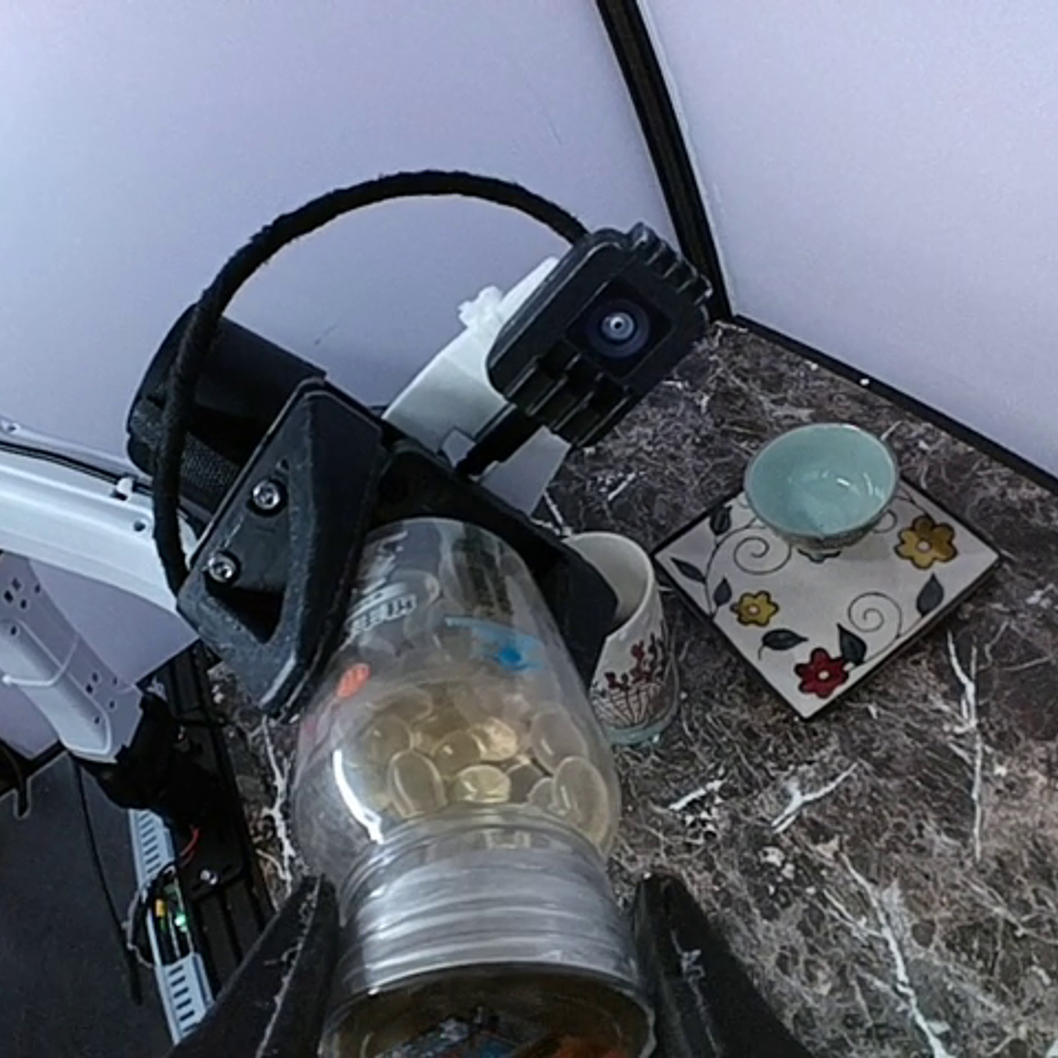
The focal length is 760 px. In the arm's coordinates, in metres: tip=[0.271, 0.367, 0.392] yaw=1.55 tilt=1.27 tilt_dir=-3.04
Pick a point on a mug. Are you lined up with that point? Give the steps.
Mug: pixel (635, 682)
Where the gripper would land if lowered vertically: (488, 913)
Offset right in the image ≈ -0.018 m, after correcting for the viewing angle (in raw pixels, the point is right of the landing spot)
Offset up in the image ≈ 0.236 m
Image right, in the arm's axes = (cos(yaw), sin(yaw)) = (cos(1.55), sin(1.55)) = (0.021, 1.000)
Image up, in the arm's axes = (-sin(yaw), cos(yaw)) = (-1.000, 0.021)
Move = offset right × image right + offset up × image up = -0.018 × (0.021, 1.000) + 0.236 × (-1.000, 0.021) = (-0.236, -0.013) m
Target = tip + move = (0.271, 0.367) + (-0.236, -0.013) = (0.035, 0.354) m
Length of the move = √((-0.236)² + (-0.013)²) = 0.236 m
Lined up (within 0.02 m)? 0.236 ≥ 0.02, so no
